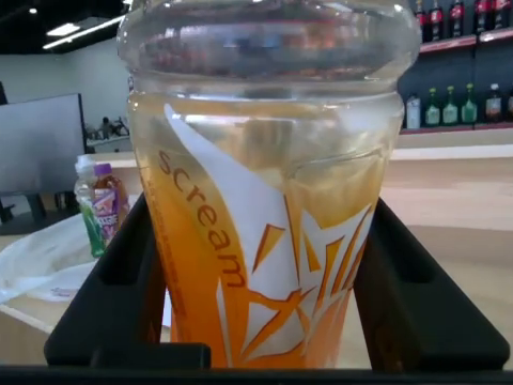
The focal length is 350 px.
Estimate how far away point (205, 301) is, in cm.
8.5
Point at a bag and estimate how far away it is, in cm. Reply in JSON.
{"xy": [41, 268], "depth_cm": 71.7}
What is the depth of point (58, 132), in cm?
105.3
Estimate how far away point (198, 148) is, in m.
0.069
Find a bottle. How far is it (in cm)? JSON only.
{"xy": [494, 101], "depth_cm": 170.1}
